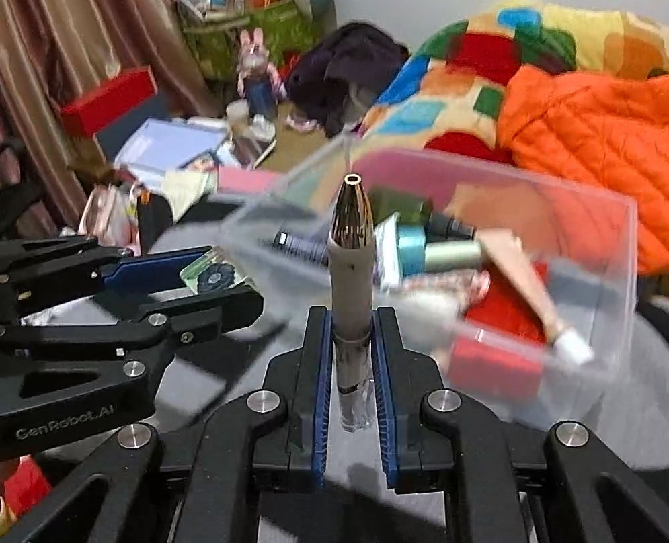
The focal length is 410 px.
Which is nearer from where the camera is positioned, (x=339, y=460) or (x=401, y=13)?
(x=339, y=460)

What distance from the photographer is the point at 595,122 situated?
0.456 m

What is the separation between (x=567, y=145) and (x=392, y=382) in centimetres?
53.3

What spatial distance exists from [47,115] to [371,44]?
138.6 cm

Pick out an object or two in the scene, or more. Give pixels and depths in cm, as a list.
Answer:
- case (212, 276): 18.1 cm

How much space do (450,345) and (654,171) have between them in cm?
40.9

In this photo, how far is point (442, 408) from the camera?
0.076m

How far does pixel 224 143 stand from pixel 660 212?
883 mm

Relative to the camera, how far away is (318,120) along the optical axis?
106.8 centimetres

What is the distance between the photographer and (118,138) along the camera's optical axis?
1011mm

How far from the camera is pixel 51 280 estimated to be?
14.9cm

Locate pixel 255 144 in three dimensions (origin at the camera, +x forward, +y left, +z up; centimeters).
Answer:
(102.2, 20.6, 32.2)

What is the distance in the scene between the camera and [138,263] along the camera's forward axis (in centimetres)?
17.0

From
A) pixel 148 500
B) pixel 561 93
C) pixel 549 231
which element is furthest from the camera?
pixel 561 93

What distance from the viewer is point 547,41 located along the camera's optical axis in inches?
26.60

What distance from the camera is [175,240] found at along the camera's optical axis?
0.397 metres

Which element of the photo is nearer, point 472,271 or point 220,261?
point 220,261

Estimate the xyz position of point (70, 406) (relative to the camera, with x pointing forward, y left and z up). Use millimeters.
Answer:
(90, 69, -38)
